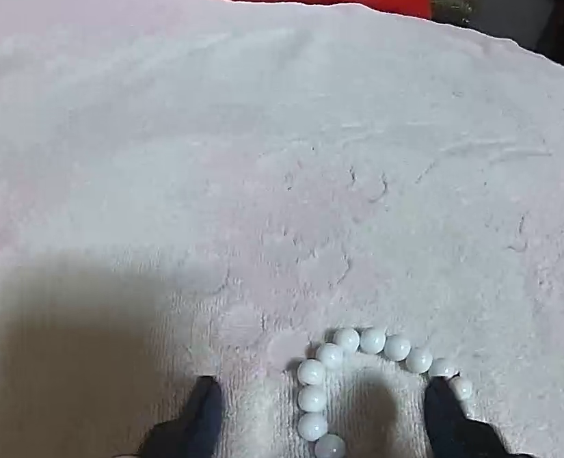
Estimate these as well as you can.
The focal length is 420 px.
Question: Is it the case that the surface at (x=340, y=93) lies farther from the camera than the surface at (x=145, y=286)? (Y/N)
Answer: Y

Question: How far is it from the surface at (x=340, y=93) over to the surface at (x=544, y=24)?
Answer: 954 mm

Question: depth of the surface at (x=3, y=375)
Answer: 128 mm

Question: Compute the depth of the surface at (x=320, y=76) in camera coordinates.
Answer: 309 mm

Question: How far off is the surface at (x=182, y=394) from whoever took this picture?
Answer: 131 mm

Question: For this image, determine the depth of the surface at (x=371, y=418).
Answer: 126 mm

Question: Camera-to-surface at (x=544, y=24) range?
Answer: 846 mm

